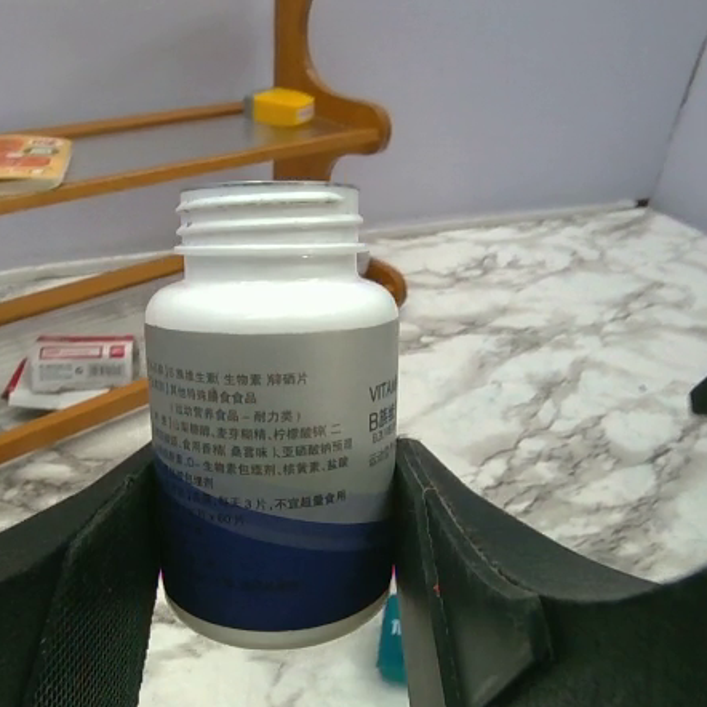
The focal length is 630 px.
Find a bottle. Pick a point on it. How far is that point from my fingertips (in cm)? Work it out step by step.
Where the fingertips would meet: at (280, 454), depth ≈ 14.9 cm
Bottle: at (271, 347), depth ≈ 10.2 cm
Ahead = object depth - fingertip depth = 10.2 - 14.9 = -4.7 cm
Right of the fingertips ≈ 0.1 cm
Down from the fingertips ≈ -2.3 cm
Total distance = sqrt(ahead^2 + right^2 + down^2) = sqrt((-4.7)^2 + 0.1^2 + (-2.3)^2) = 5.2 cm
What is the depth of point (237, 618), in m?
0.113
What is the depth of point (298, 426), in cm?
10.5
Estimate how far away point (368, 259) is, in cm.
56.0
